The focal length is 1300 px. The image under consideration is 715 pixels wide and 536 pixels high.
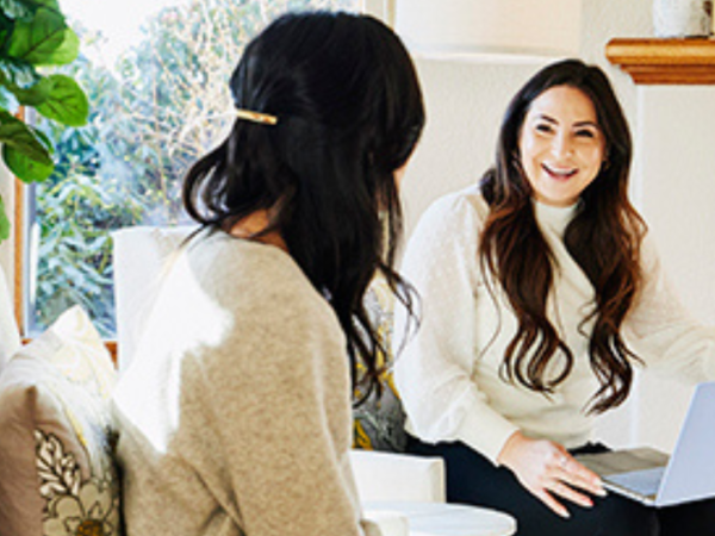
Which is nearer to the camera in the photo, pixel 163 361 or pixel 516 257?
pixel 163 361

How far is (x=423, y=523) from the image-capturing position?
182cm

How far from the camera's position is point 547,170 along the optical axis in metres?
2.28

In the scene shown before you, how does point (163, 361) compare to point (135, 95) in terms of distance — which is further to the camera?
point (135, 95)

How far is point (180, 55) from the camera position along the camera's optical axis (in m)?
3.42

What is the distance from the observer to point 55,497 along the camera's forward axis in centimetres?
121

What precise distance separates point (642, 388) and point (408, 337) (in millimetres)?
1112

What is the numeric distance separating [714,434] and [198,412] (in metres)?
0.98

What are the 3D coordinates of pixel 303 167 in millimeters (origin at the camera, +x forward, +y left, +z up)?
(1321, 55, 103)

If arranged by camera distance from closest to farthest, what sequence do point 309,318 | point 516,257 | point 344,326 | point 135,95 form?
point 309,318 < point 344,326 < point 516,257 < point 135,95

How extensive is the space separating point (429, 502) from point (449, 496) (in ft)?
0.41

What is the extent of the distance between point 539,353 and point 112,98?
66.7 inches

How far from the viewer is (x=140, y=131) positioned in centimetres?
346

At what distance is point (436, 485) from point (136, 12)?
72.6 inches

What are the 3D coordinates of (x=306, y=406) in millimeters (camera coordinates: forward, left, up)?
(1200, 47, -128)

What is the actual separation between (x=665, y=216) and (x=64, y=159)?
5.16 feet

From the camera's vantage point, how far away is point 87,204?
349cm

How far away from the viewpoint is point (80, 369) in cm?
153

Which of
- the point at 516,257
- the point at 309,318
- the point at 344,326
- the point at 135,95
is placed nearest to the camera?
the point at 309,318

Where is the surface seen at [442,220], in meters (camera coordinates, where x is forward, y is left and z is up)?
(2.23, -0.15, 0.08)

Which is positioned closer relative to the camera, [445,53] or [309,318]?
[309,318]

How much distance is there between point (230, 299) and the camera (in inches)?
48.0

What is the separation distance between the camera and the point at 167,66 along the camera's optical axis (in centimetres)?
343
